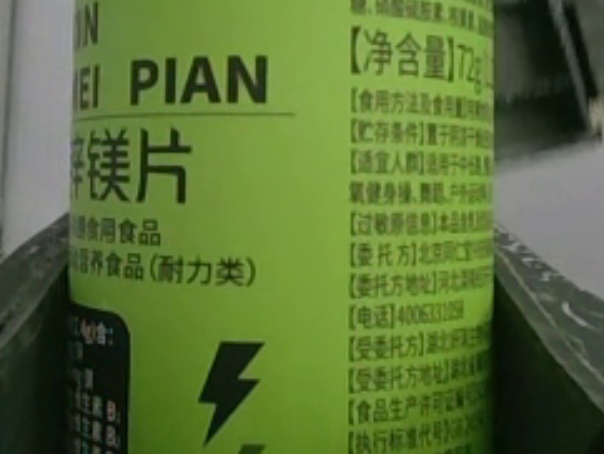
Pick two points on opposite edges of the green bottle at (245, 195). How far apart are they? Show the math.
Physical size: about 4.5 cm
Edge pixels: (72, 194), (491, 197)
Size in the image = sqrt((491 - 72)^2 + (197 - 194)^2) = 419 px
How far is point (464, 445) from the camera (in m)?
0.101
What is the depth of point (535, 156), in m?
0.353
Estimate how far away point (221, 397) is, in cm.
9.2
